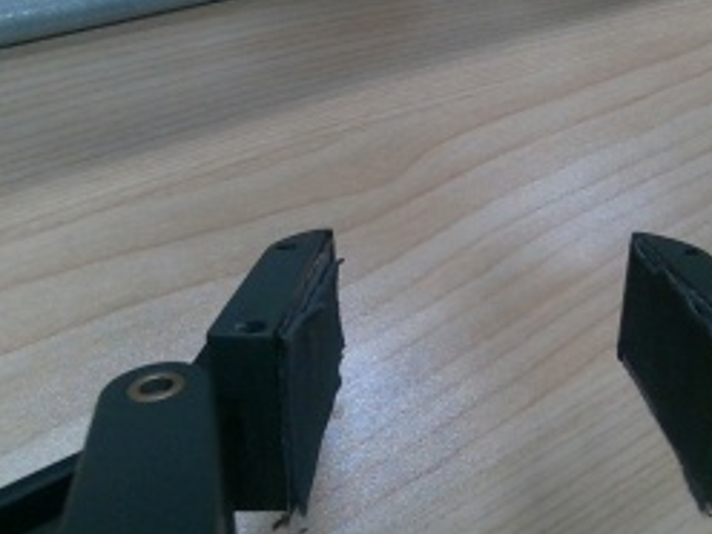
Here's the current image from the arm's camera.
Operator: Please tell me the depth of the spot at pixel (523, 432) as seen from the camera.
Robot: ~13.1 cm
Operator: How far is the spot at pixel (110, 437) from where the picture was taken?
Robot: ~6.9 cm
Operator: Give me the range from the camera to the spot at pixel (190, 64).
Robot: ~17.6 cm
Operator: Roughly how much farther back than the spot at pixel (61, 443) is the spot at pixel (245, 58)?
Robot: ~5.5 cm
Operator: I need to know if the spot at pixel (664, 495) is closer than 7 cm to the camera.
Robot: No
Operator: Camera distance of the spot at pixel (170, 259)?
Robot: ~14.5 cm
